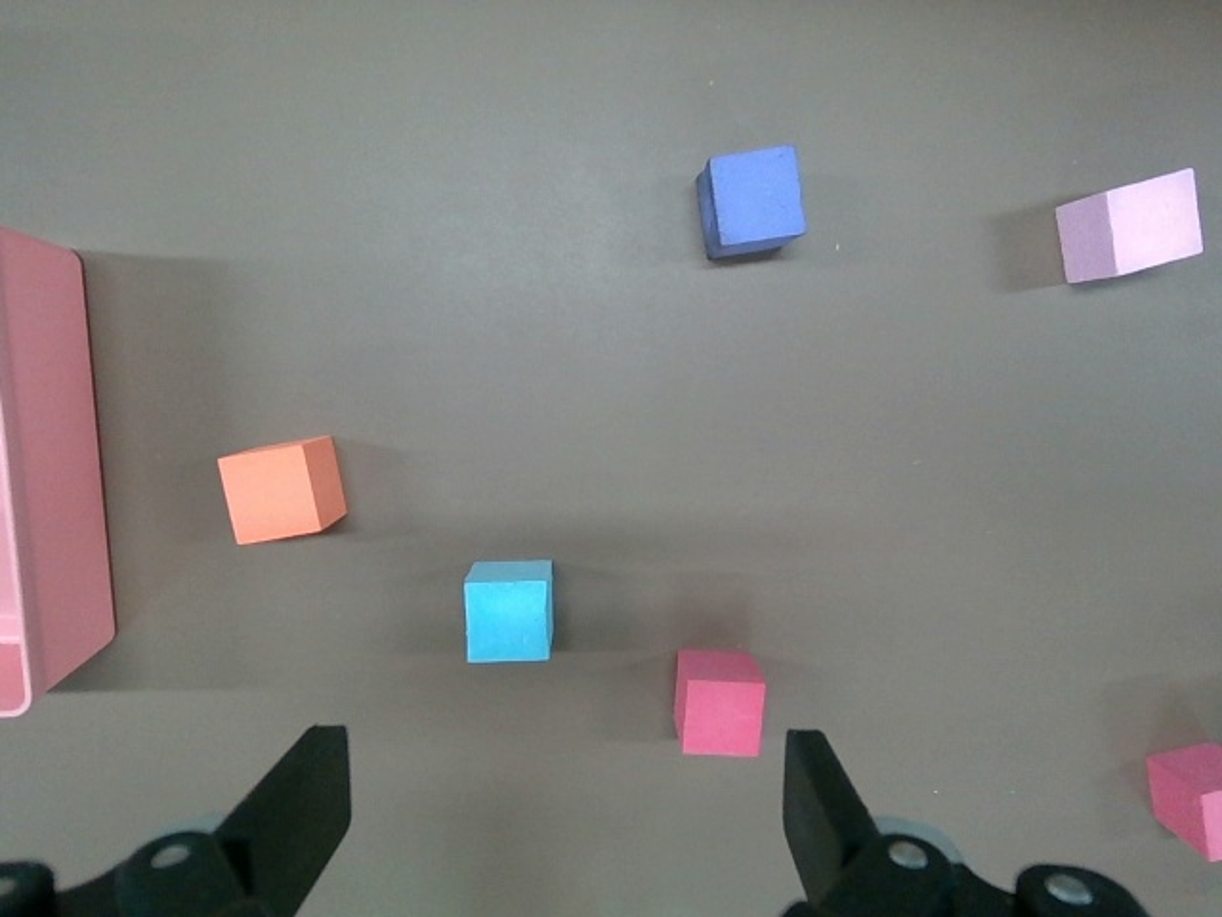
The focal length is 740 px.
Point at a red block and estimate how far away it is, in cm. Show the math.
Location: (718, 686)
Opposite edges: (717, 753), (722, 652)
Span in the image = √((722 - 717)² + (753 - 652)²) = 101 px
Physical span ≈ 7.6 cm
Depth = focal length · physical span / span in the image = 740 · 7.6 / 101 = 55.7 cm
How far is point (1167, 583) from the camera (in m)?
0.61
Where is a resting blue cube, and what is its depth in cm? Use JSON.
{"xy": [749, 191], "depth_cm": 49.4}
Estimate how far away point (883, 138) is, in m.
0.55
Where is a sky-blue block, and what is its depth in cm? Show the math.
Location: (506, 593)
Opposite edges: (467, 613), (553, 610)
Span in the image = √((553 - 467)² + (613 - 610)²) = 86 px
Physical span ≈ 6.1 cm
Depth = focal length · physical span / span in the image = 740 · 6.1 / 86 = 52.5 cm
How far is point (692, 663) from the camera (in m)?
0.58
